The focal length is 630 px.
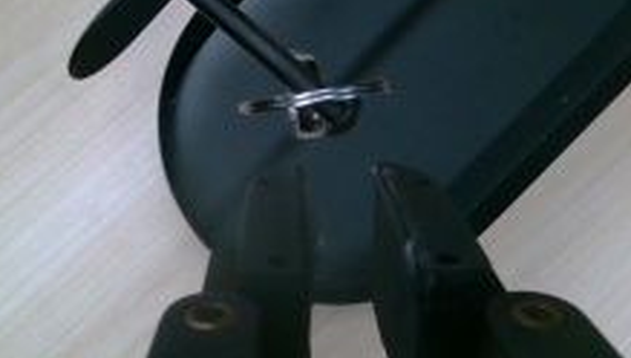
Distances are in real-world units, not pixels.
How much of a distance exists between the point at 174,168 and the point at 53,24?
3.40 inches

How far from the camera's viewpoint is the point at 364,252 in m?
0.29

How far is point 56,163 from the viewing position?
0.918ft

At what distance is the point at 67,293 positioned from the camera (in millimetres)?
280

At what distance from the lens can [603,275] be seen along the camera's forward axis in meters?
0.31

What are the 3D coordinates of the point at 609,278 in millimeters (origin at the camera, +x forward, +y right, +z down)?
(306, 139, 47)

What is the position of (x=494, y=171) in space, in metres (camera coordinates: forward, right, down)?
(0.299, 0.083, -0.003)

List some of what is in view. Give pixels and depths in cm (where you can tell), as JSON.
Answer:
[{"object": "key ring", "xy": [312, 99]}, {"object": "end peg", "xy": [246, 38], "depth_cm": 10.7}]

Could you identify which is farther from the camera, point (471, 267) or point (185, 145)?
point (185, 145)

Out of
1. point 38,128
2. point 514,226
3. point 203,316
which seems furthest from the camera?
point 514,226

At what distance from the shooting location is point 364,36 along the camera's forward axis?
0.959ft

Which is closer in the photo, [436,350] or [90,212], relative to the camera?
[436,350]

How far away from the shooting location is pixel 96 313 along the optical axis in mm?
282

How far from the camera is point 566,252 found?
0.30m

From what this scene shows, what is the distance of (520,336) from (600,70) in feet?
0.88

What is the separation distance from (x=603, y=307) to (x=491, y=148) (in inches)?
3.68

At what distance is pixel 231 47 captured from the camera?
28.6cm

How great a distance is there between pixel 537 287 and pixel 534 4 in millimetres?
133
